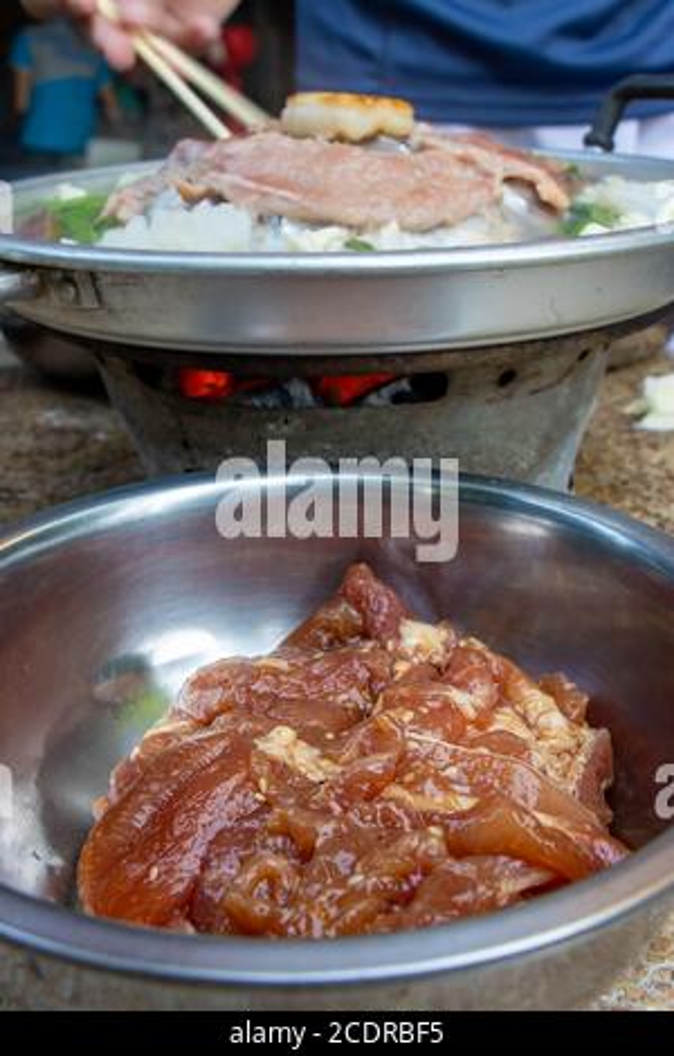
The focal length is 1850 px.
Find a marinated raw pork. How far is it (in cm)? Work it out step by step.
Location: (353, 787)
Opposite edges: (93, 832), (609, 742)
Size in the image = √((609 - 93)² + (832 - 742)²) = 524 px
True size ≈ 19.1 cm
Distance = focal length × true size / size in the image = 1850 × 19.1 / 524 = 67.4 cm
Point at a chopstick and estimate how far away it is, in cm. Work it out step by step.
Location: (210, 84)
Opposite edges: (144, 32), (261, 124)
Size in the image = √((261 - 144)² + (124 - 32)²) = 149 px
True size ≈ 8.2 cm
Distance = focal length × true size / size in the image = 1850 × 8.2 / 149 = 101.8 cm
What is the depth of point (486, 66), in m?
1.29
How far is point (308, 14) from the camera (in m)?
1.33
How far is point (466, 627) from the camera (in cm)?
79.1
